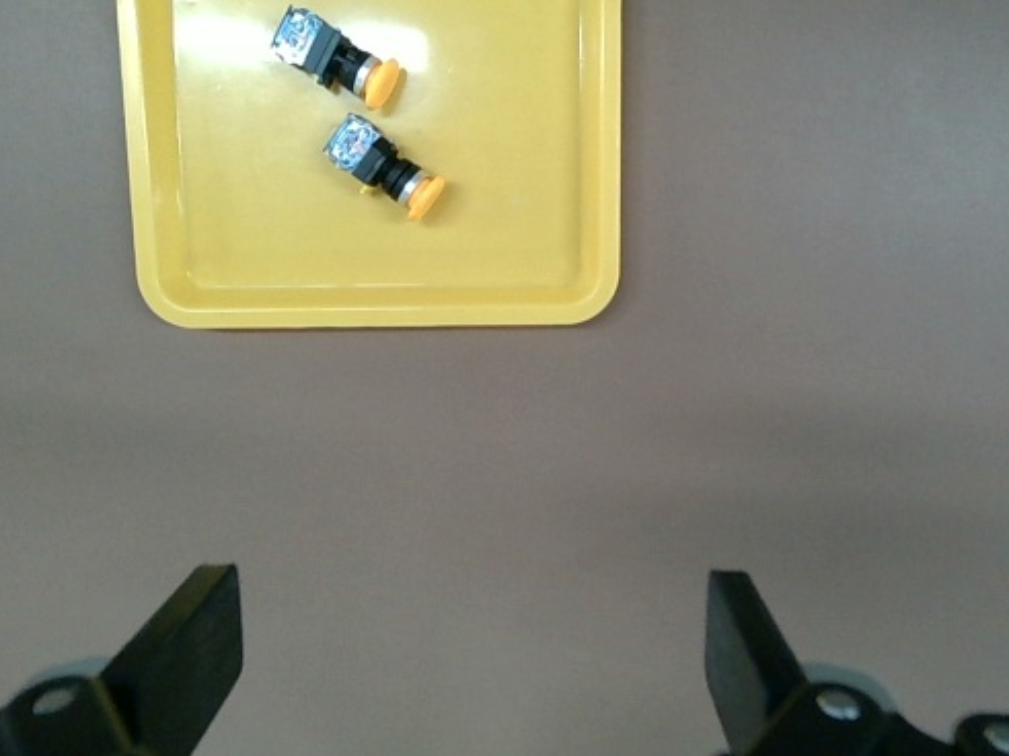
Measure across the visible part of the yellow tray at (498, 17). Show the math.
True span ~ 33.3 cm
Edge pixels: (126, 128), (619, 128)
Span in pixels = 619 - 126 = 493 px
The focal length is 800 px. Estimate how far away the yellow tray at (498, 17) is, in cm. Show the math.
Distance from the camera = focal length * true span / span in pixels = 800 * 33.3 / 493 = 54.0 cm
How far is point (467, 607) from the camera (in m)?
0.605
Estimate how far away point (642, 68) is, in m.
0.554
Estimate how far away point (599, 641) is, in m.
0.610
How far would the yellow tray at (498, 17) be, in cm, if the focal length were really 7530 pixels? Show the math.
Distance from the camera = focal length * true span / span in pixels = 7530 * 33.3 / 493 = 508.6 cm
